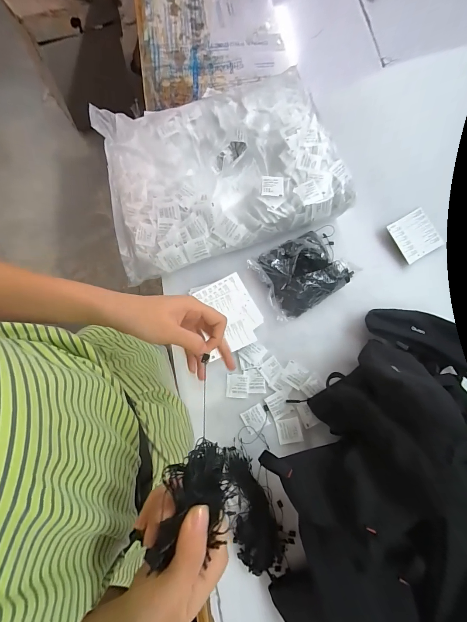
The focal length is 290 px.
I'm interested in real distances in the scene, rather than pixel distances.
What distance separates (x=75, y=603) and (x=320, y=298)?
1.629ft

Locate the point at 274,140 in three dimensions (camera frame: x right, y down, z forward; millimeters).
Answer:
(79, -328, 562)

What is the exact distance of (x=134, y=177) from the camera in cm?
54.7

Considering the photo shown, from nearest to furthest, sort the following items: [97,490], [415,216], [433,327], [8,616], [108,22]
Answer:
[8,616] < [97,490] < [433,327] < [415,216] < [108,22]

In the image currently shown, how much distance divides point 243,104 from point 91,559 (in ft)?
2.339

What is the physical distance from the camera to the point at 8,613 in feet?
0.529

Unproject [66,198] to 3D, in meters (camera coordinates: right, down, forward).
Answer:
(-0.947, -0.636, 1.654)

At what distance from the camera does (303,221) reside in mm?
558

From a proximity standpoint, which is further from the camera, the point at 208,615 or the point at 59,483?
the point at 208,615

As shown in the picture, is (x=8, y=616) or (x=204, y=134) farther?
(x=204, y=134)

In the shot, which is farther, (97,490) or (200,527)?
(97,490)

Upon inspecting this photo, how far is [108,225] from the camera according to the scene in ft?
5.077

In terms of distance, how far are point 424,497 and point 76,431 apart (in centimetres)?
39.4

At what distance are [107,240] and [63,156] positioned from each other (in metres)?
0.630

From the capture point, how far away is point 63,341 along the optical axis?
0.978 ft

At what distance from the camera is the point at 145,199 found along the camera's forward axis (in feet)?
1.737

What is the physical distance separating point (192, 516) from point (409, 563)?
0.395 m

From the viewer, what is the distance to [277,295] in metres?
0.549

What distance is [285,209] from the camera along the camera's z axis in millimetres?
529

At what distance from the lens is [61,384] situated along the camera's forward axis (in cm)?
21.4

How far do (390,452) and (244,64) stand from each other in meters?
0.893

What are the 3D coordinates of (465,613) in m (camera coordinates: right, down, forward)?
(0.295, 0.385, 0.373)

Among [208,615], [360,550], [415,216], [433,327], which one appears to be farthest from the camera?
[415,216]
